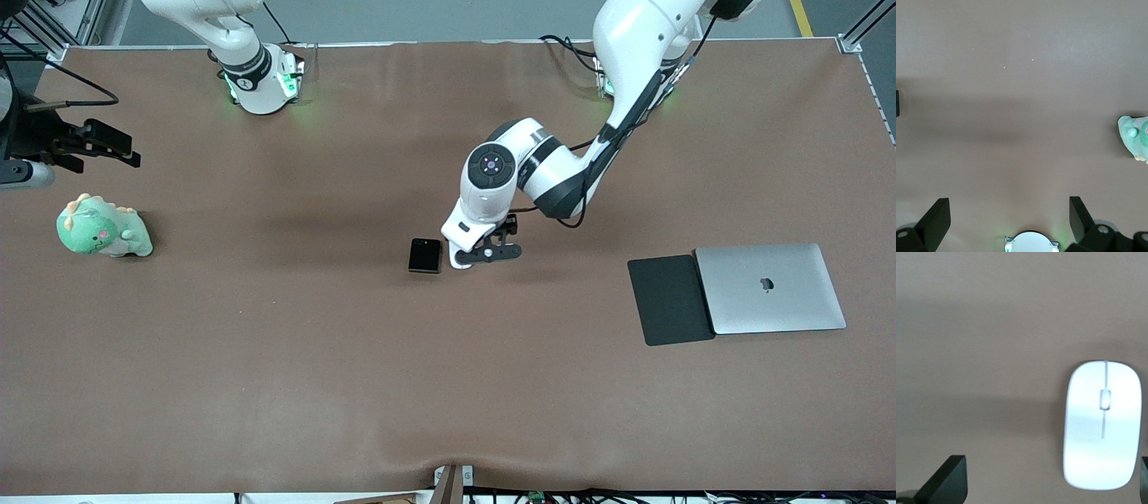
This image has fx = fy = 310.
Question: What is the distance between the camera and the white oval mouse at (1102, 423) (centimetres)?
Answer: About 23.0 cm

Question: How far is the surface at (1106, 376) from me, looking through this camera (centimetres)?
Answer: About 22.6 cm

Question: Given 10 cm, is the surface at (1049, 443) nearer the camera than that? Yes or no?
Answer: No

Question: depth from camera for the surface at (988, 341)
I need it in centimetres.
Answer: About 25.0 cm

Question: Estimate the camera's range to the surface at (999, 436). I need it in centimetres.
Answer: About 27.2 cm

